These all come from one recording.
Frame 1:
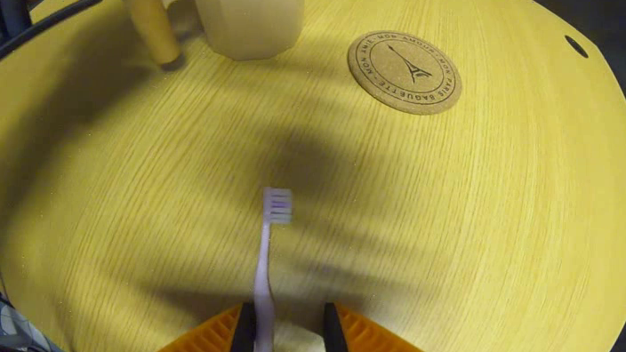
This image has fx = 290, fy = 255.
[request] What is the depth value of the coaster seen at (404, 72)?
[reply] 7.8 inches
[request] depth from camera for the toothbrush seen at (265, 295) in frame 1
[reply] 5.4 inches
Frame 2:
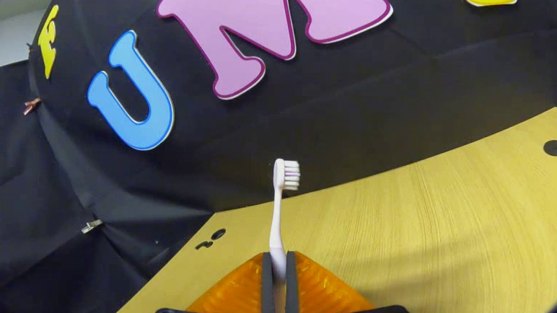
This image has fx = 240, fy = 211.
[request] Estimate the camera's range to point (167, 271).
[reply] 20.3 inches
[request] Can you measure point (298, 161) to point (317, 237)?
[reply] 7.8 inches
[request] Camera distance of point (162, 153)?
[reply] 23.3 inches
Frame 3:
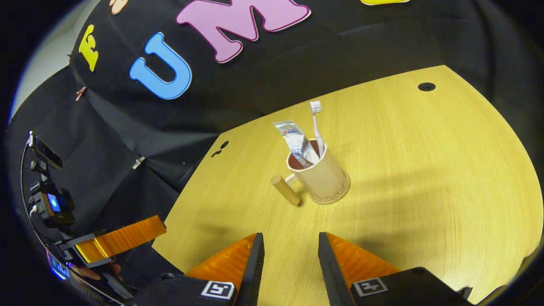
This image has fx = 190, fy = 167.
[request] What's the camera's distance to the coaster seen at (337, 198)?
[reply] 12.6 inches
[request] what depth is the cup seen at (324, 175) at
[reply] 12.0 inches
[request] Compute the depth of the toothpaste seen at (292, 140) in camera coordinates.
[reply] 13.0 inches
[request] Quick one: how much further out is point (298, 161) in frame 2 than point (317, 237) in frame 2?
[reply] 4.5 inches
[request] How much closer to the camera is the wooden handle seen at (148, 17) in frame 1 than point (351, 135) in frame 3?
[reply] 12.0 inches
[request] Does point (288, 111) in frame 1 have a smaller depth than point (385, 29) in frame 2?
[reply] yes
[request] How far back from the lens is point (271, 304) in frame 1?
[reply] 5.4 inches
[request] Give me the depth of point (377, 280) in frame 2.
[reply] 9.8 inches
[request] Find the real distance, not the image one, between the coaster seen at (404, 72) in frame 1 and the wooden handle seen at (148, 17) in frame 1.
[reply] 7.1 inches
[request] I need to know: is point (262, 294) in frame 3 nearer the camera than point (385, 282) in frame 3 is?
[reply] no
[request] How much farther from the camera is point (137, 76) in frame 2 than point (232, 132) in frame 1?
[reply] 11.0 inches
